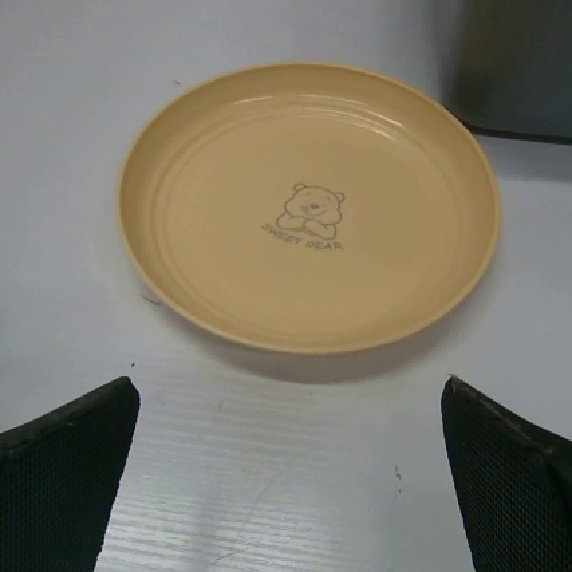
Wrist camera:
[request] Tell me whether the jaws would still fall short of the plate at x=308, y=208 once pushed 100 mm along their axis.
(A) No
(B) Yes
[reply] (B)
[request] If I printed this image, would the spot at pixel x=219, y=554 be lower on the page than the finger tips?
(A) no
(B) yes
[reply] (B)
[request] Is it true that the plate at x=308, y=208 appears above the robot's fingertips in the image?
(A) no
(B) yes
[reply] (B)
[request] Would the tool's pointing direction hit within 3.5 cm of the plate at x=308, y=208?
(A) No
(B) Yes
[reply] (A)
